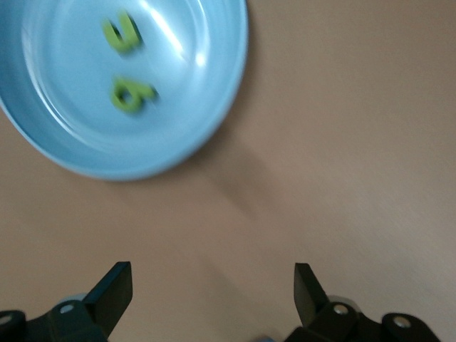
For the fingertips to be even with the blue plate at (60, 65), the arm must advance 6.5 centimeters.
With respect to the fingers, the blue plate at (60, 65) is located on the left.
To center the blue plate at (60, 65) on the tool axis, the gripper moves 12.4 centimeters to the left and 14.3 centimeters up.
